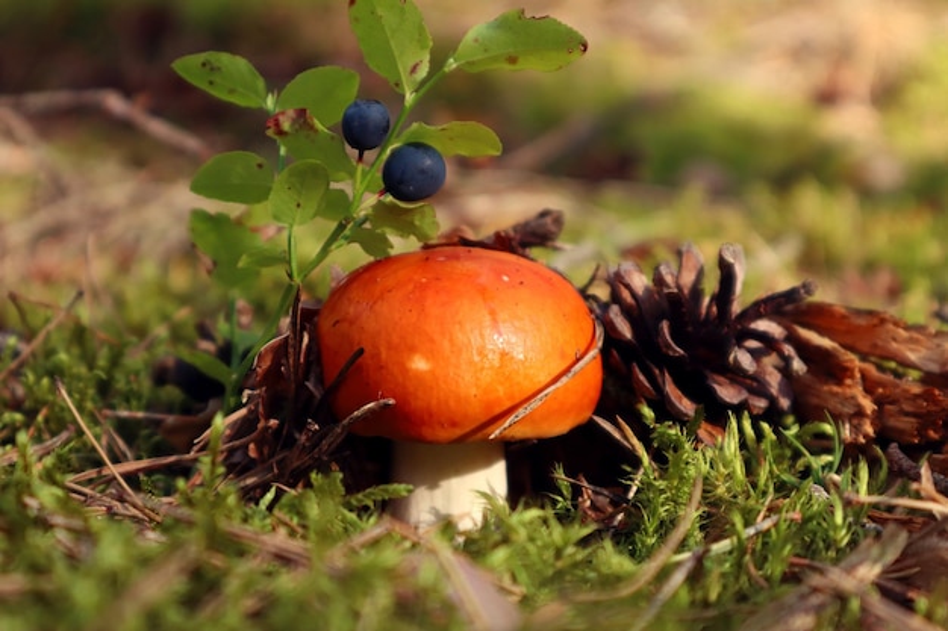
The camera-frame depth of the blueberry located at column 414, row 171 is 7 in.
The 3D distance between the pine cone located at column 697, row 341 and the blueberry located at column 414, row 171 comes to 2 in.
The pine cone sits 8 in from the camera.
